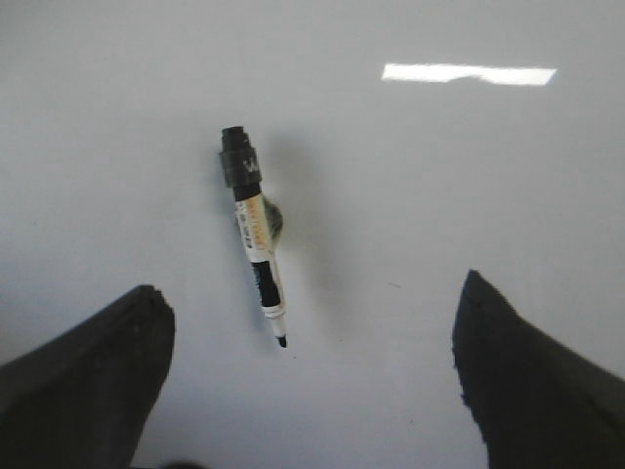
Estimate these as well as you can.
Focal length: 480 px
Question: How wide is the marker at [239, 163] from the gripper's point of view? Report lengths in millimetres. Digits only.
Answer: 17

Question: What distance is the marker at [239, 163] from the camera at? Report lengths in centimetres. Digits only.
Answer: 27.1

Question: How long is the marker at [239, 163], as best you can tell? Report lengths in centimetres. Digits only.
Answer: 13.7

